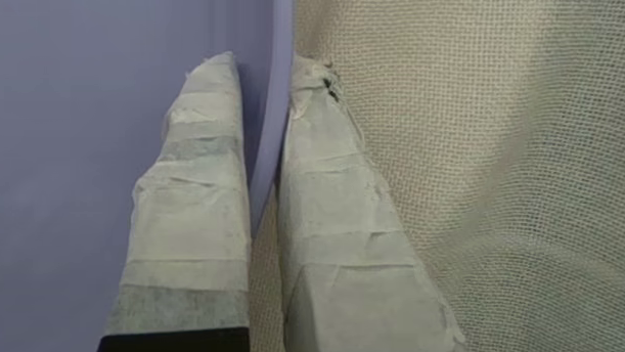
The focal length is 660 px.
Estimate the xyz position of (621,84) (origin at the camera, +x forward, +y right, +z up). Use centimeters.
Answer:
(11.9, 5.1, 1.6)

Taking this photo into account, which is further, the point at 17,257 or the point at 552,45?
the point at 17,257

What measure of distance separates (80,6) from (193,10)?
0.029 meters

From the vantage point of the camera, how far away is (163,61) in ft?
0.461

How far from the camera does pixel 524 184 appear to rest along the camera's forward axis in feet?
0.424

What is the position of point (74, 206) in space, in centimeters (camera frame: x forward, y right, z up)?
(14.8, -5.5, -0.7)

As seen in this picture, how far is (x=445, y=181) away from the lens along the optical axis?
0.135m

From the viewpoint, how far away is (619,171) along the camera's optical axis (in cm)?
12.6

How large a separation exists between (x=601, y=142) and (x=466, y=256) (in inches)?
1.25

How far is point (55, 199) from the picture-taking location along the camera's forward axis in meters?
0.149

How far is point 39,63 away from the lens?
14.5cm

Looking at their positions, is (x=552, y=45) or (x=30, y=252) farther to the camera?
(x=30, y=252)

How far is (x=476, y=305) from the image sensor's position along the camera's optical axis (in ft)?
0.462

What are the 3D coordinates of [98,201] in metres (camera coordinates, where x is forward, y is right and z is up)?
(0.147, -0.049, -0.006)

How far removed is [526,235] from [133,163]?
81mm

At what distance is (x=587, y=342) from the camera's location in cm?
14.1

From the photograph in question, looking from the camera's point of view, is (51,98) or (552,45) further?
(51,98)

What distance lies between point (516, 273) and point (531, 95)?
0.117 feet

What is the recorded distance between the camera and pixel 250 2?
0.409 feet

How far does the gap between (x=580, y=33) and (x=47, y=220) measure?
117mm

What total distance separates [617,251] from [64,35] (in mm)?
121
